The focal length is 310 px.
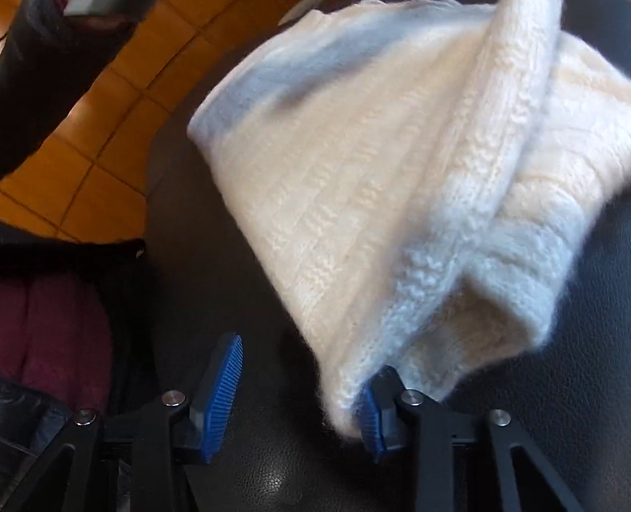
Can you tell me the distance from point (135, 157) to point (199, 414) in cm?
144.4

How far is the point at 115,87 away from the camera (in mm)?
962

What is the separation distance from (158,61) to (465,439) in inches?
58.28

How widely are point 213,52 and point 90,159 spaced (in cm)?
74.5

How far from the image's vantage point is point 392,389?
0.080m

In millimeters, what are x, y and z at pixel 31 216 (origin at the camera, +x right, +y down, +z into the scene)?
(-1371, -197, 993)

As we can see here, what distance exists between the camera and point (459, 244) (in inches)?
3.14

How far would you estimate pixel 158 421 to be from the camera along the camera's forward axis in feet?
0.201

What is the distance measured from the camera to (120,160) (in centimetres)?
113.8

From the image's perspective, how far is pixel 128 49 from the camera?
901 mm

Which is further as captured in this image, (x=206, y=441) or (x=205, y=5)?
(x=205, y=5)

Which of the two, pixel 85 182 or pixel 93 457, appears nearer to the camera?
pixel 93 457

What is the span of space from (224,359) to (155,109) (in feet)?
4.593

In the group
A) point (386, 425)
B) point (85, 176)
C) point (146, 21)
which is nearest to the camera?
point (386, 425)

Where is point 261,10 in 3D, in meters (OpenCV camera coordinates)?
(-0.228, -1.171, 1.085)

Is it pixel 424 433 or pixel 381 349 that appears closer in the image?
pixel 424 433

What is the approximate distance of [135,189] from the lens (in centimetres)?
124.4

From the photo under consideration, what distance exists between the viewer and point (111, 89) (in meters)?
0.958

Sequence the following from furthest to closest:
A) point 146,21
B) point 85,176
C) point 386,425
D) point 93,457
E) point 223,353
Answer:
point 85,176 → point 146,21 → point 223,353 → point 386,425 → point 93,457

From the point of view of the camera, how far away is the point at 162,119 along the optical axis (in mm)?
1147

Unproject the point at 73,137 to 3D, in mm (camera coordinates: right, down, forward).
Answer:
(-1065, -539, 965)

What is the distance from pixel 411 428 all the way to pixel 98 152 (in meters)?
1.504

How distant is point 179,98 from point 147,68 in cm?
21.9
